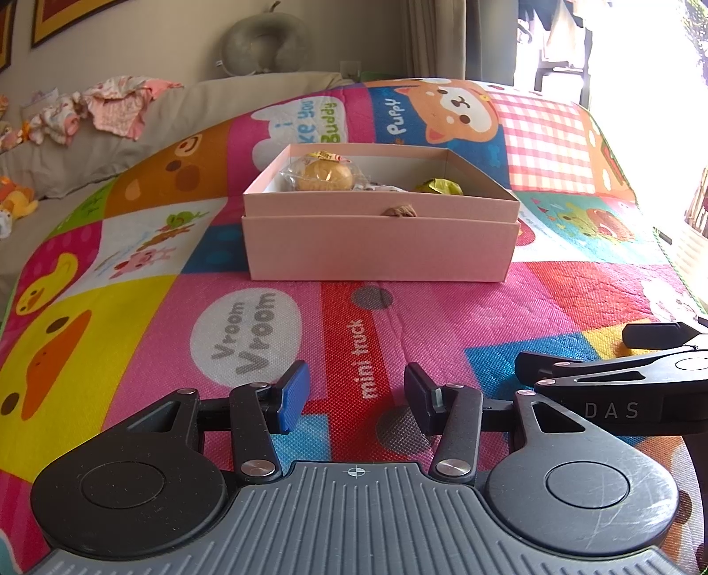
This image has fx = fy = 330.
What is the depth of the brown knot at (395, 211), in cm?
22.0
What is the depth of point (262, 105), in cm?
89.6
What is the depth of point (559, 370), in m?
0.13
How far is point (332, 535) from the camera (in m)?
0.04
